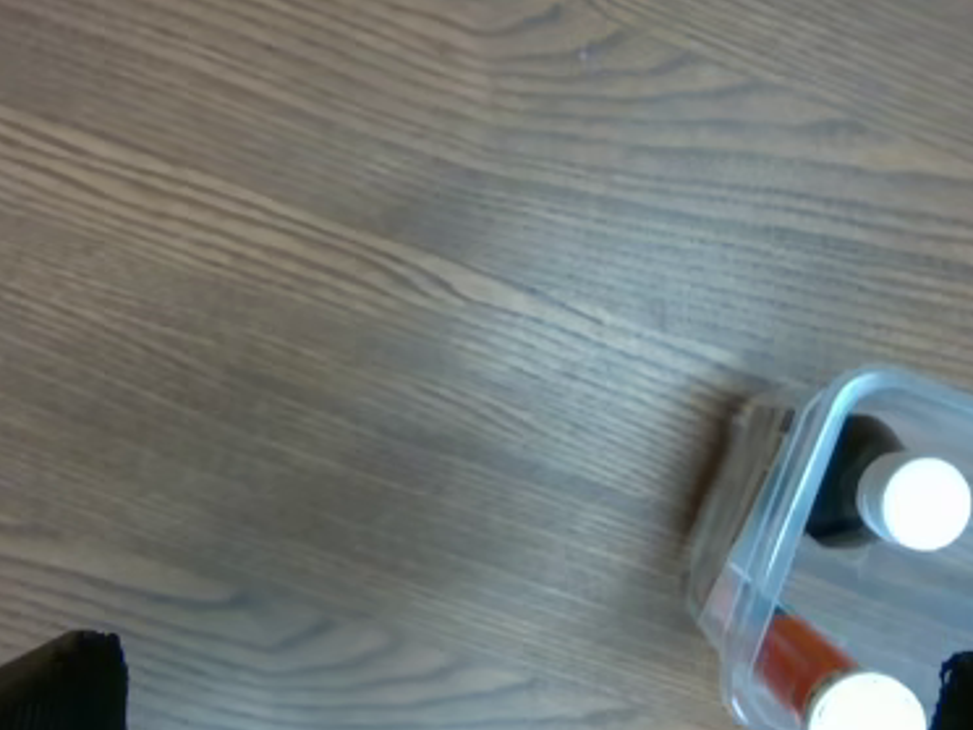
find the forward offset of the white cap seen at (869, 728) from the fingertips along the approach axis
0.103 metres
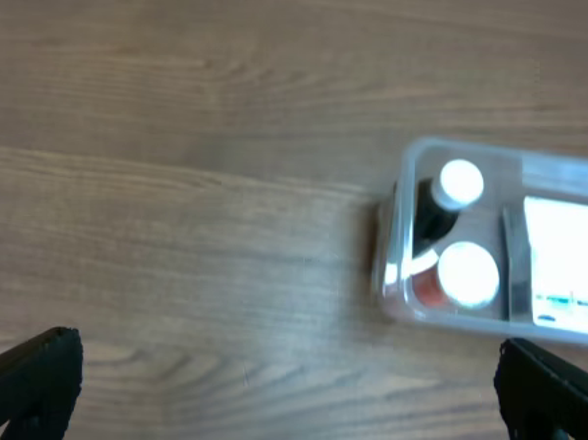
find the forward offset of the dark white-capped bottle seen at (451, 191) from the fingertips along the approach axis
0.191 metres
